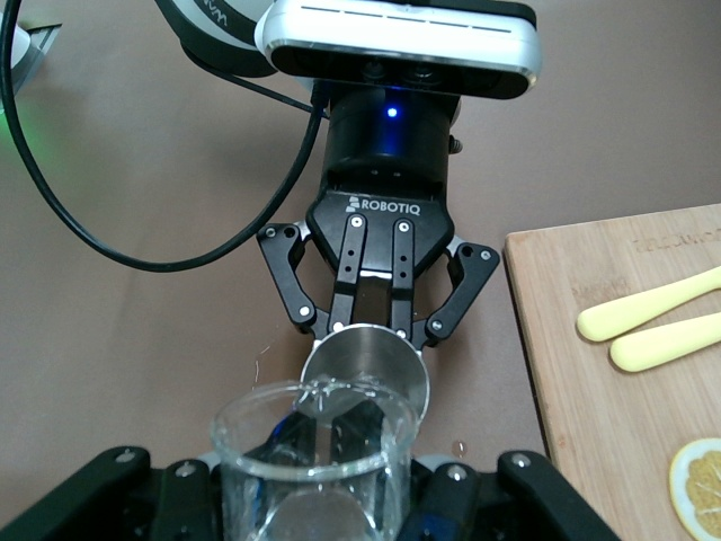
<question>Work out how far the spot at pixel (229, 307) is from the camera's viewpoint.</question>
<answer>36.8 centimeters</answer>
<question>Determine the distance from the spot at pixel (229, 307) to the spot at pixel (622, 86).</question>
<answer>40.4 centimeters</answer>
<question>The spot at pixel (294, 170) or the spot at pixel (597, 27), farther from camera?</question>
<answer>The spot at pixel (597, 27)</answer>
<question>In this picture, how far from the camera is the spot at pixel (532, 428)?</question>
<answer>27.9 centimeters</answer>
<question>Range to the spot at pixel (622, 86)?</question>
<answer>39.4 centimeters</answer>
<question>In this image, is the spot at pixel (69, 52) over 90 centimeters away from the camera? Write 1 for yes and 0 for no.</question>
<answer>0</answer>
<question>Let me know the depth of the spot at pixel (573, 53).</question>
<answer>42.6 centimeters</answer>
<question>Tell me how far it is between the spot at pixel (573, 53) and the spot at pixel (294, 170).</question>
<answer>34.6 centimeters</answer>
